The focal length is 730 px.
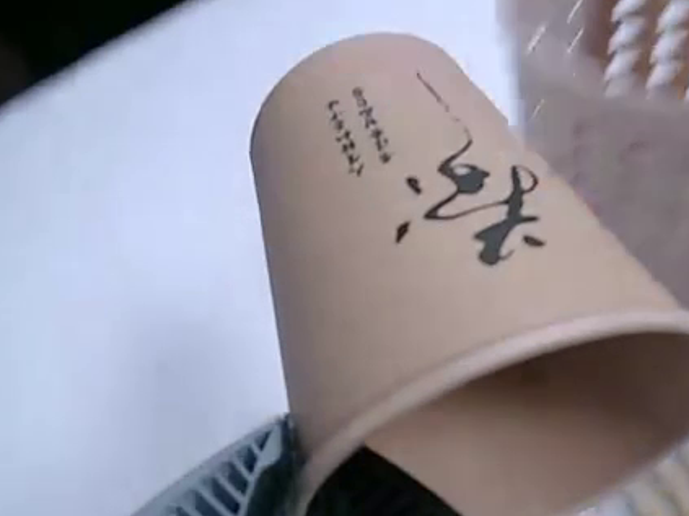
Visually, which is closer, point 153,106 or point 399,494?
point 399,494

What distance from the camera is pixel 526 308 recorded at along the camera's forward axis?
4.19 inches

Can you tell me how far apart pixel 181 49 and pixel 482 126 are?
0.34 meters

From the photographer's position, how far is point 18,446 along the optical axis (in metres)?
0.38

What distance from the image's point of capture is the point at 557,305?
0.348ft

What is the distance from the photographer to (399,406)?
0.10 metres

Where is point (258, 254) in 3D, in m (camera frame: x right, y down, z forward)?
(-0.045, -0.002, 0.379)

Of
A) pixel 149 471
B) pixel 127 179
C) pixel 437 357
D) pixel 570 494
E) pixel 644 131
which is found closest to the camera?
pixel 437 357

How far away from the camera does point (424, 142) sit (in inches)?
5.64

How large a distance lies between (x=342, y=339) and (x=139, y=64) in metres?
0.38

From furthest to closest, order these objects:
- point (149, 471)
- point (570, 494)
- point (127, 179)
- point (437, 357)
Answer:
point (127, 179) > point (149, 471) > point (570, 494) > point (437, 357)

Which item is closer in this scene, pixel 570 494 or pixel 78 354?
pixel 570 494

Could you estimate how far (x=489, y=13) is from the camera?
39.2 centimetres

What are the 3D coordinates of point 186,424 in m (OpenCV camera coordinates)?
(-0.077, 0.081, 0.354)

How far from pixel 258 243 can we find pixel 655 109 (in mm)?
229

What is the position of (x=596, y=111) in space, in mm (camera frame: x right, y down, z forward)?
(68, -40, 204)

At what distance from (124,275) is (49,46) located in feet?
1.64

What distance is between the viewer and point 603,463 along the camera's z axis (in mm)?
158

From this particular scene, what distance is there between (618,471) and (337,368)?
0.247 feet

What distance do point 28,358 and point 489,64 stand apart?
28.9 cm

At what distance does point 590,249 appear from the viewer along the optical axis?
0.12 metres

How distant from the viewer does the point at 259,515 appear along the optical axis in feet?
0.34

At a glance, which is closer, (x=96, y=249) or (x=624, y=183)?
(x=624, y=183)
